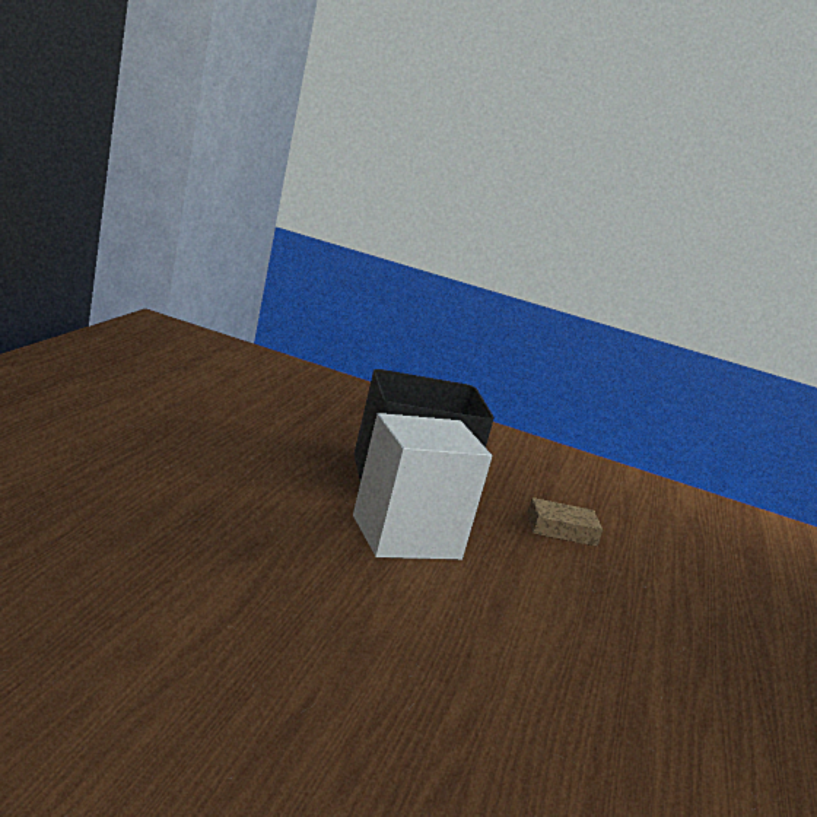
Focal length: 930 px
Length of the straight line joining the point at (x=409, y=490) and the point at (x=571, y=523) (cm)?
19.0
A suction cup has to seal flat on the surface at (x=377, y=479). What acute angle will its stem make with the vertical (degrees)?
90
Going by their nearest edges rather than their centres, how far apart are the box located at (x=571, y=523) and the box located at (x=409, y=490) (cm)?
9.0
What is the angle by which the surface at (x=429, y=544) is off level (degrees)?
90
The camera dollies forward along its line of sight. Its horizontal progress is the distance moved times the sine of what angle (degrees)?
70
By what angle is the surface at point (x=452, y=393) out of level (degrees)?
90
